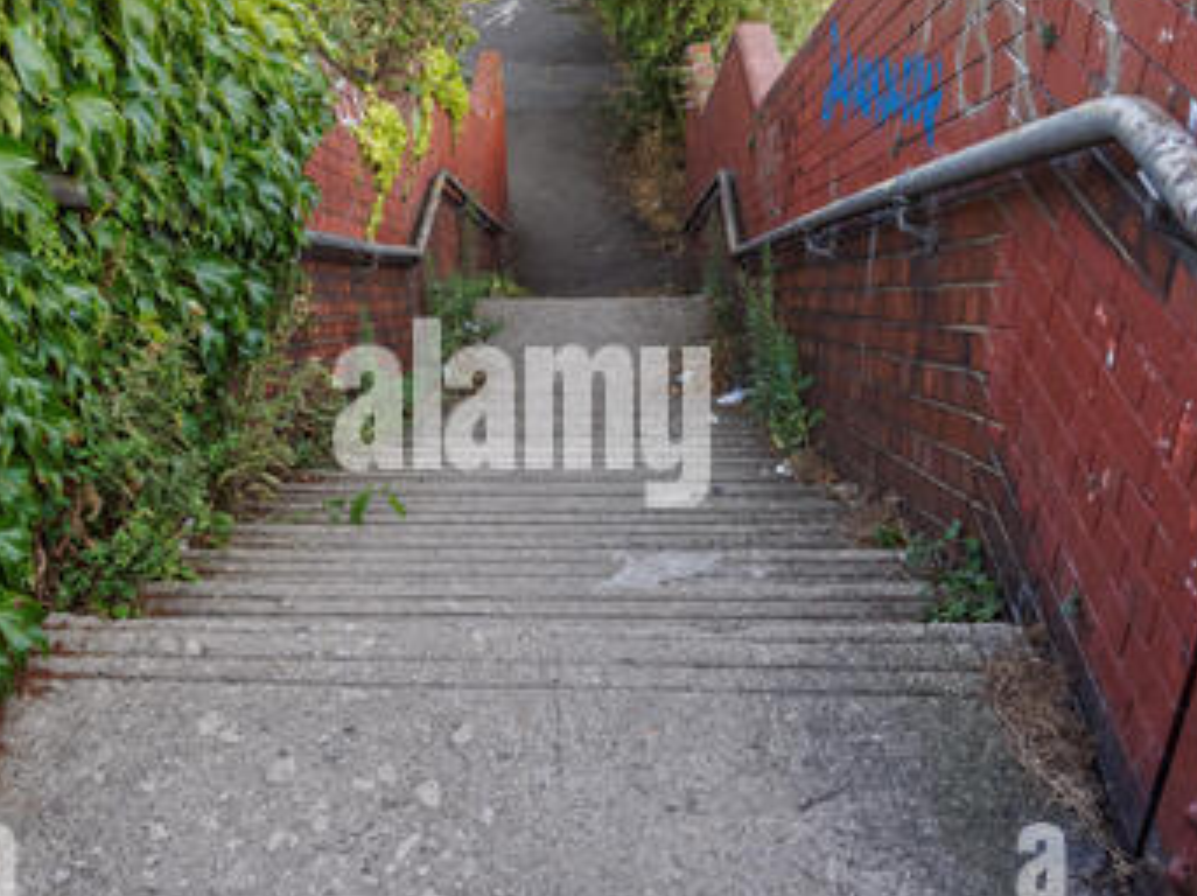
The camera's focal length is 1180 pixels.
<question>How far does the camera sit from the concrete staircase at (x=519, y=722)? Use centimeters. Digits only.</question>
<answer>203.2</answer>
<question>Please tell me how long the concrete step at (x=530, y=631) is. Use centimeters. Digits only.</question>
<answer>194.6</answer>
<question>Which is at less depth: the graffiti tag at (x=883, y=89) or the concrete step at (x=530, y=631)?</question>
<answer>concrete step</answer>
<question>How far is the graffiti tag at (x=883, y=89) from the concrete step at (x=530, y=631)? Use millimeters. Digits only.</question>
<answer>2157</answer>
